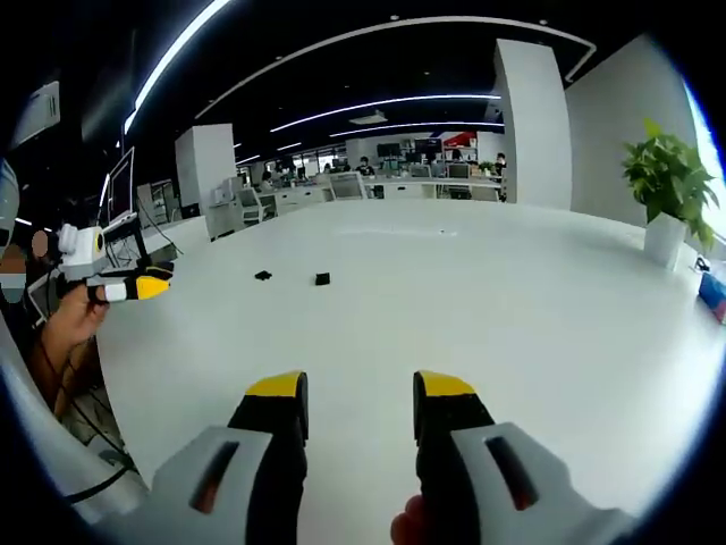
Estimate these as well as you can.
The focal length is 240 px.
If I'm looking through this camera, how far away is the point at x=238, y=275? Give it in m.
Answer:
0.395
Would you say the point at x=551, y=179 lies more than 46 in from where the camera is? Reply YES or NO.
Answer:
YES
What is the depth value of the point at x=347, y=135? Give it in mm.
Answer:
4676
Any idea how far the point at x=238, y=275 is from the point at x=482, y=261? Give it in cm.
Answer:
42.2
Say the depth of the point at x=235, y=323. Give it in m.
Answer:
0.256
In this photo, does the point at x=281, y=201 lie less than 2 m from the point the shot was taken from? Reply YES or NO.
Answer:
NO
